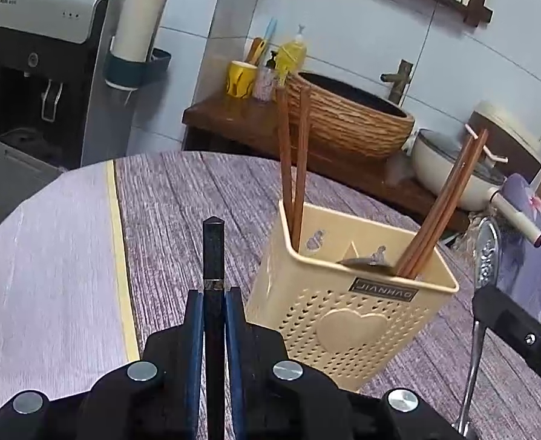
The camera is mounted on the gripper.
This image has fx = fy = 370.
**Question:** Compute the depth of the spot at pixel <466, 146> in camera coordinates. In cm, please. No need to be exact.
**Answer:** Maybe 29 centimetres.

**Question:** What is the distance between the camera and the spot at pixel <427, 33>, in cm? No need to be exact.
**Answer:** I'd say 106 centimetres.

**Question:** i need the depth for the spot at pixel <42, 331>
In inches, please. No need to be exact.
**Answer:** I'd estimate 10 inches.

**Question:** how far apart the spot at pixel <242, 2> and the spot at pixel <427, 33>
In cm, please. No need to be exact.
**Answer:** 62 centimetres or so.

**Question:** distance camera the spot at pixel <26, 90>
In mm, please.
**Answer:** Close to 705 millimetres.

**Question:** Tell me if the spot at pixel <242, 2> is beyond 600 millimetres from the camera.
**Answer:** yes

